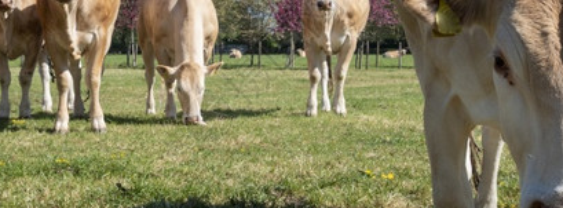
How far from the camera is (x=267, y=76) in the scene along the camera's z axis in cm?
2457

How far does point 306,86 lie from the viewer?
1912 centimetres

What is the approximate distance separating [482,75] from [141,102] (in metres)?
11.1

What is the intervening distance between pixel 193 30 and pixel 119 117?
186 cm

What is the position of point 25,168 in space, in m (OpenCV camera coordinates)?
(-2.24, 0.56, 5.74)

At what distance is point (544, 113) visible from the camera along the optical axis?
230 centimetres

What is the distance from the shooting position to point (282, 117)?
10530mm

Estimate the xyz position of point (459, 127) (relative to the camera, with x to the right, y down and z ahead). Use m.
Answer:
(0.89, 0.12, 3.36)

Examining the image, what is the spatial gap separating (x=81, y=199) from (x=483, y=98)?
10.1 ft

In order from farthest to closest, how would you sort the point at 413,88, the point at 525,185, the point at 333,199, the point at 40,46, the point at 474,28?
the point at 413,88, the point at 40,46, the point at 333,199, the point at 474,28, the point at 525,185

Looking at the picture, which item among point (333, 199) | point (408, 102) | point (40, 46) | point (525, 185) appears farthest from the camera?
point (408, 102)

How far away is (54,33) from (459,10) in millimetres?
7332

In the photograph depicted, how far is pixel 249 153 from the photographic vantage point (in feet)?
23.1

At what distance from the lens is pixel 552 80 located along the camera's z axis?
2.27 metres

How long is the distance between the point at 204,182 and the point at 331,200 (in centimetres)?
112

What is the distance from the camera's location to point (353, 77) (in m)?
24.7

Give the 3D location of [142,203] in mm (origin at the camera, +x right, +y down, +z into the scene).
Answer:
(-1008, 715, 4797)

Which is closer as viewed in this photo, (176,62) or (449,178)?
(449,178)

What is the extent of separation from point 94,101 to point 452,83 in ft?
21.8

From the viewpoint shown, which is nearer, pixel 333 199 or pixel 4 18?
pixel 333 199

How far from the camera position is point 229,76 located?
24267 mm

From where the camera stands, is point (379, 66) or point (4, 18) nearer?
point (4, 18)

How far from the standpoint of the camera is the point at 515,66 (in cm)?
243
